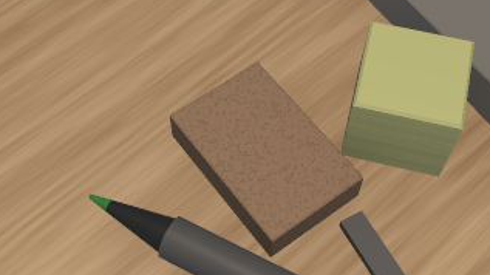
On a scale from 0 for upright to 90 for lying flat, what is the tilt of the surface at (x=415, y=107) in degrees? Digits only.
88
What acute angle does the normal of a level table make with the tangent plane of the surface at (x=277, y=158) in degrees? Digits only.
90
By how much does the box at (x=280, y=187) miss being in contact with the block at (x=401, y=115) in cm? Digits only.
0.7
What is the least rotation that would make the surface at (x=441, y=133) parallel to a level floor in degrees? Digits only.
90
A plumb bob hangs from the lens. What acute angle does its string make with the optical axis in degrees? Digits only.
29
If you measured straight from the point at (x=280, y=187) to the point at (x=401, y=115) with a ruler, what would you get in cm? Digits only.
5.5
